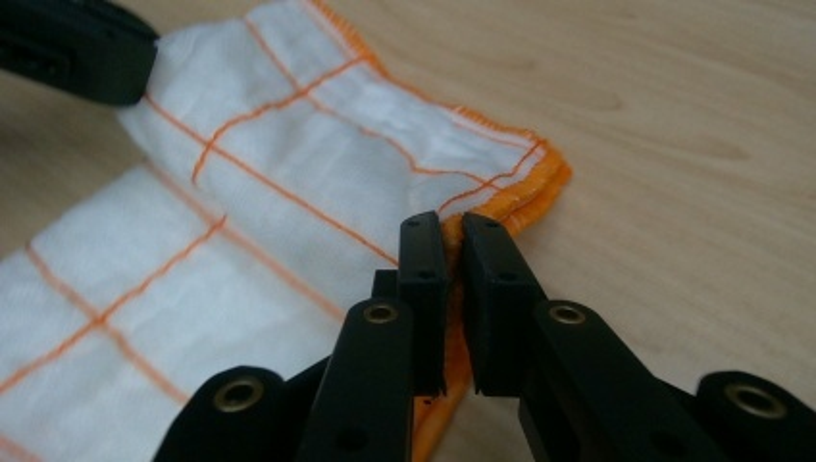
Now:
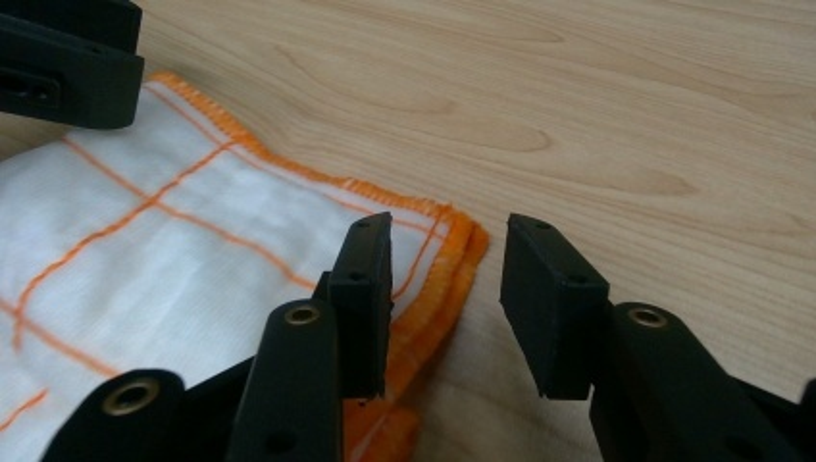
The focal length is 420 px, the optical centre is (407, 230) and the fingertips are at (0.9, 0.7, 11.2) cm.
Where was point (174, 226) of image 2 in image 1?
[322, 115]
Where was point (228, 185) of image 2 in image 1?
[359, 94]
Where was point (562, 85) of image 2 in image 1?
[634, 57]
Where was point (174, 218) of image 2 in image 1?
[320, 111]
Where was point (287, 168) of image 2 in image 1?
[405, 89]
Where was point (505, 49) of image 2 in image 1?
[582, 19]
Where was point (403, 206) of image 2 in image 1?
[507, 132]
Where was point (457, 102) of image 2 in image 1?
[537, 62]
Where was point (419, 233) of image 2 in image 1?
[521, 150]
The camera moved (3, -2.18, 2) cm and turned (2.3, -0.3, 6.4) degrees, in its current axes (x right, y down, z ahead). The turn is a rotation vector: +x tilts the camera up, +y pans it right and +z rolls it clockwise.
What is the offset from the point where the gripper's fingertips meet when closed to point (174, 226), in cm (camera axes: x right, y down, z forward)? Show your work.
Same point in image 1: (322, 115)
Lens distortion: small
Corrected for the turn = (322, 115) rotated by (-2.3, 0.3, -6.4) degrees = (314, 143)
Parallax in x = 314 − 174 = 140 px
Pixels from centre = 314 − 407 = -93 px
Depth = (focal length × move right − pixels from centre × move ahead) ÷ parallax = (420 × 3 − (-93) × 2) ÷ 140 = (1260 − (-186)) ÷ 140 = 1446 ÷ 140 = 10.3 cm
Right of the camera = (x − centre x) × depth ÷ focal length = (174 − 407) × 10.3 ÷ 420 = -5.7 cm
Down from the camera = (y − centre y) × depth ÷ focal length = (226 − 230) × 10.3 ÷ 420 = -0.1 cm
Offset = (right, down, depth) − fingertips = (-5.7, -0.1, 10.3) − (0.9, 0.7, 11.2) = (-6.6, -0.8, -0.9) cm
Between the fingers? no
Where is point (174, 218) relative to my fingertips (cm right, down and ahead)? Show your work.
Same point in image 1: (320, 111)
Lens distortion: small
Corrected for the turn = (320, 111) rotated by (-2.3, 0.3, -6.4) degrees = (312, 139)
Parallax in x = 312 − 174 = 138 px
Pixels from centre = 312 − 407 = -95 px
Depth = (focal length × move right − pixels from centre × move ahead) ÷ parallax = (420 × 3 − (-95) × 2) ÷ 138 = (1260 − (-190)) ÷ 138 = 1450 ÷ 138 = 10.5 cm
Right of the camera = (x − centre x) × depth ÷ focal length = (174 − 407) × 10.5 ÷ 420 = -5.8 cm
Down from the camera = (y − centre y) × depth ÷ focal length = (218 − 230) × 10.5 ÷ 420 = -0.3 cm
Offset = (right, down, depth) − fingertips = (-5.8, -0.3, 10.5) − (0.9, 0.7, 11.2) = (-6.7, -1.0, -0.7) cm
Between the fingers? no
